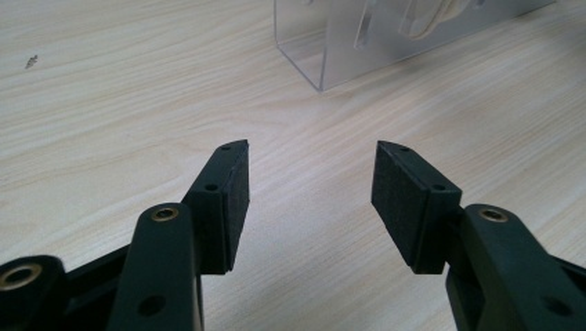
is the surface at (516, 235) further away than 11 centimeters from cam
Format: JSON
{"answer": false}
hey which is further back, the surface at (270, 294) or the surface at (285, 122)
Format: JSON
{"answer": "surface at (285, 122)"}
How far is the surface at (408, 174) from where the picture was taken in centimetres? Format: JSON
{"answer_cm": 8.6}
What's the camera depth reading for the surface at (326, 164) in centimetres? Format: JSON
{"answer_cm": 17.5}
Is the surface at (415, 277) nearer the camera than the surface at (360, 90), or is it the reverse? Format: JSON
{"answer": "surface at (415, 277)"}
